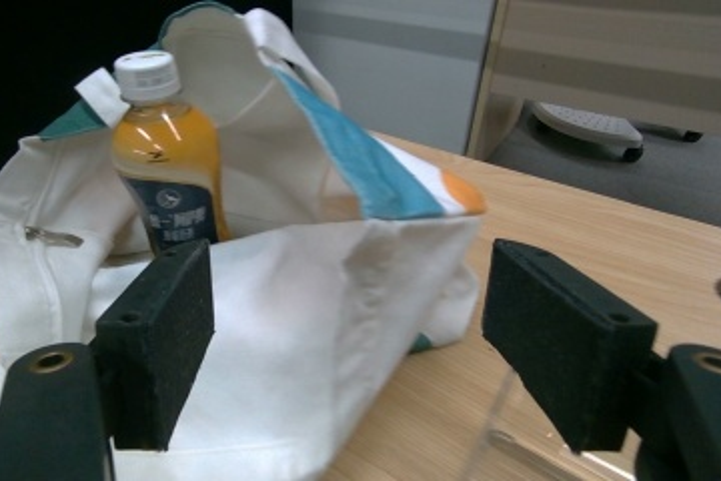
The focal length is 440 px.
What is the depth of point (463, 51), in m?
1.282
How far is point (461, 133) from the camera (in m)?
1.418
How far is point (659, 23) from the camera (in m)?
1.016
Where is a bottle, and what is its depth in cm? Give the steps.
Location: (167, 169)
Edges: (115, 160), (217, 139)
Size in pixels = sqrt((217 - 115)^2 + (160 - 139)^2) = 104 px
Physical size ≈ 5.5 cm
Depth = focal length * physical size / size in pixels = 440 * 5.5 / 104 = 23.3 cm
